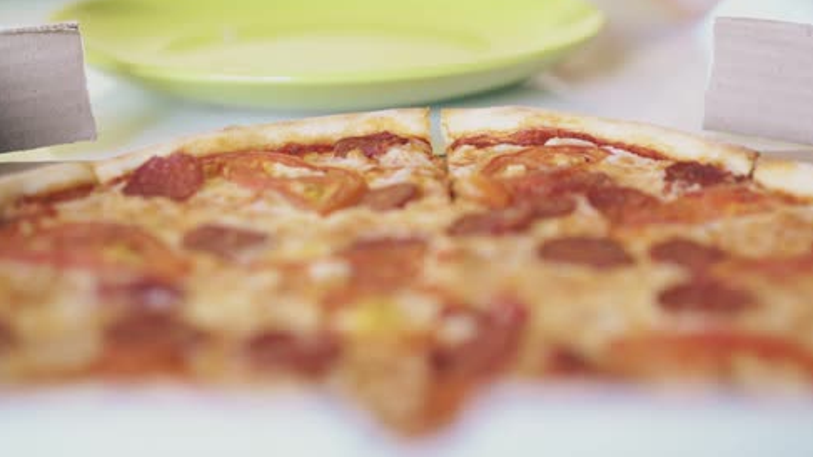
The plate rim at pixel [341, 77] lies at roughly 26.3in from the camera.
